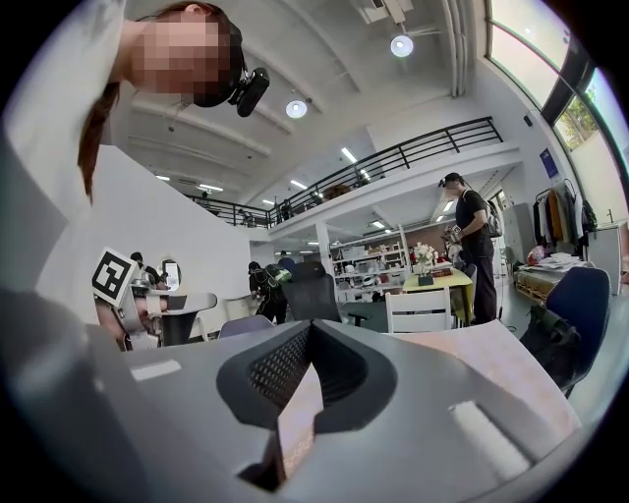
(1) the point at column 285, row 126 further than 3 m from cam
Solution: Yes
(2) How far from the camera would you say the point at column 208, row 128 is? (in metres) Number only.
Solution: 3.54
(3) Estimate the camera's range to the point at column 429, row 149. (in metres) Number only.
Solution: 2.65
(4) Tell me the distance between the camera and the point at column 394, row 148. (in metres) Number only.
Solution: 2.98
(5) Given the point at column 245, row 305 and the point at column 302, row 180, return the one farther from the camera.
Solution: point at column 302, row 180
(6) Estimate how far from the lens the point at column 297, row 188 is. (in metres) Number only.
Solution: 7.49
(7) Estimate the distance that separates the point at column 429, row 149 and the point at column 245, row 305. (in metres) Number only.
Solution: 5.40
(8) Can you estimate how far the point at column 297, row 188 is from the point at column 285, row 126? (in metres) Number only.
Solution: 3.34
